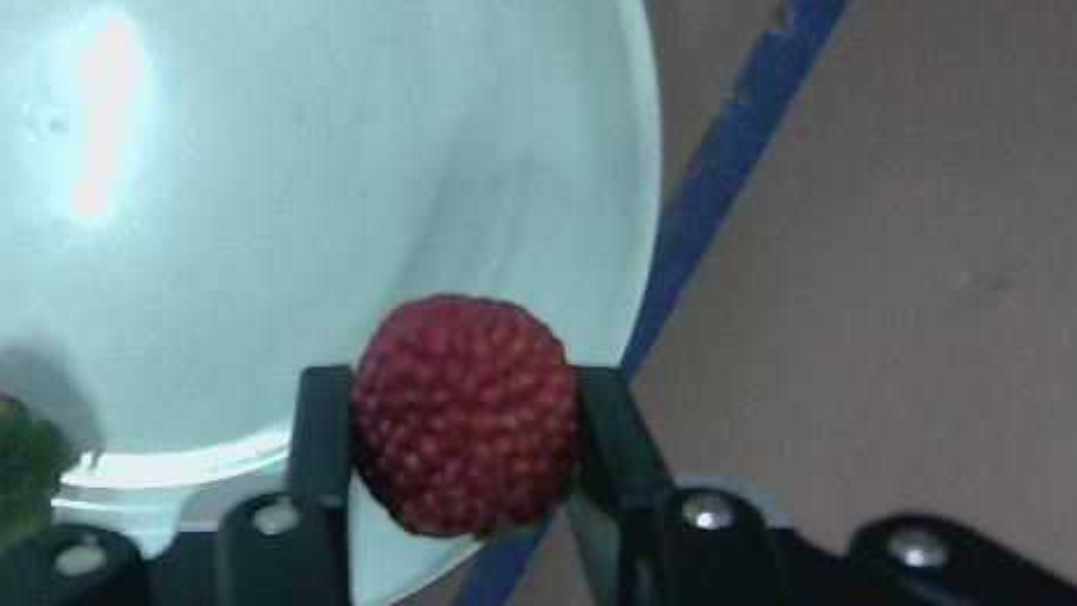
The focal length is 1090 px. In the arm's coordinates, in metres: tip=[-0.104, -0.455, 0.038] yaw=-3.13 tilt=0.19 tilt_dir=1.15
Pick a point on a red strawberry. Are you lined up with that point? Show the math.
Red strawberry: pixel (467, 412)
Spot straight below the gripper: (470, 317)
Gap right in the picture ≈ 0.001 m
Gap up in the picture ≈ 0.022 m, after correcting for the viewing angle (in raw pixels, the point is below the landing spot)
Picture right, in the arm's axes = (cos(yaw), sin(yaw)) = (cos(-3.13), sin(-3.13)) = (-1.000, -0.012)
Picture up, in the arm's axes = (-sin(yaw), cos(yaw)) = (0.012, -1.000)
Move = gap right × picture right + gap up × picture up = 0.001 × (-1.000, -0.012) + 0.022 × (0.012, -1.000) = (-0.001, -0.022) m
Target = tip + move = (-0.104, -0.455) + (-0.001, -0.022) = (-0.105, -0.477) m
Length of the move = √((-0.001)² + (-0.022)²) = 0.022 m
Lined up (within 0.02 m)? 0.022 ≥ 0.02, so no
